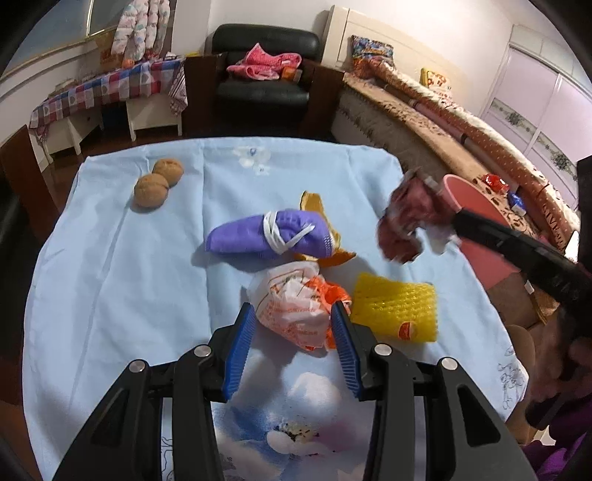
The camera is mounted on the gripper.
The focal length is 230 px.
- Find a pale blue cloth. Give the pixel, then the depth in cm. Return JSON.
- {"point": [111, 278], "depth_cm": 15}
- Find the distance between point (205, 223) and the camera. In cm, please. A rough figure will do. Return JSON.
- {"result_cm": 20}
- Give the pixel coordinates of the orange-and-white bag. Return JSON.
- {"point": [296, 309]}
